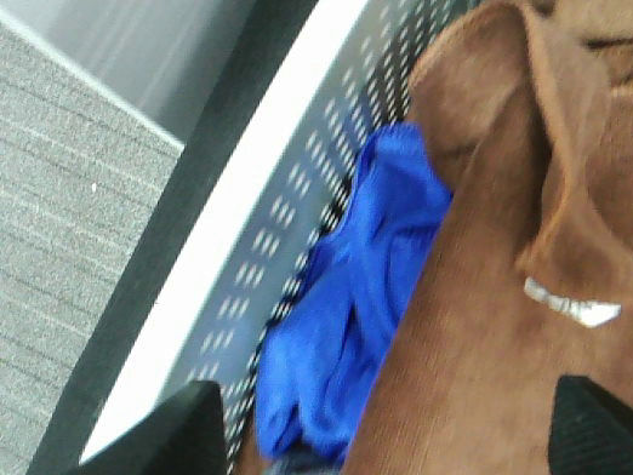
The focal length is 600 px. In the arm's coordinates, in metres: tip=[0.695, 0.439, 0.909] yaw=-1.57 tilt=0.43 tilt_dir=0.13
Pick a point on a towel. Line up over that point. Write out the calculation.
Towel: at (522, 365)
Where the gripper would land: (393, 375)
Gap right in the image: about 0.044 m
Gap up in the image: about 0.004 m
Image right, in the arm's axes = (cos(yaw), sin(yaw)) = (cos(-1.57), sin(-1.57)) = (0.001, -1.000)
Image up, in the arm's axes = (-sin(yaw), cos(yaw)) = (1.000, 0.001)
Move = gap right * image right + gap up * image up = 0.044 * (0.001, -1.000) + 0.004 * (1.000, 0.001) = (0.004, -0.044) m
New position = tip + move = (0.695, 0.439) + (0.004, -0.044) = (0.699, 0.395) m
Length of the move = sqrt(0.004^2 + (-0.044)^2) = 0.044 m
Lined up already (within 0.02 m)? 0.044 >= 0.02, so no
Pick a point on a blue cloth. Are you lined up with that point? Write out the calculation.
Blue cloth: at (353, 304)
Where the gripper would land: (393, 375)
Gap right in the image: about -0.016 m
Gap up in the image: about 0.023 m
Image right, in the arm's axes = (cos(yaw), sin(yaw)) = (cos(-1.57), sin(-1.57)) = (0.001, -1.000)
Image up, in the arm's axes = (-sin(yaw), cos(yaw)) = (1.000, 0.001)
Move = gap right * image right + gap up * image up = -0.016 * (0.001, -1.000) + 0.023 * (1.000, 0.001) = (0.023, 0.016) m
New position = tip + move = (0.695, 0.439) + (0.023, 0.016) = (0.718, 0.455) m
Length of the move = sqrt(0.023^2 + 0.016^2) = 0.028 m
Lined up (within 0.02 m)? 0.028 >= 0.02, so no
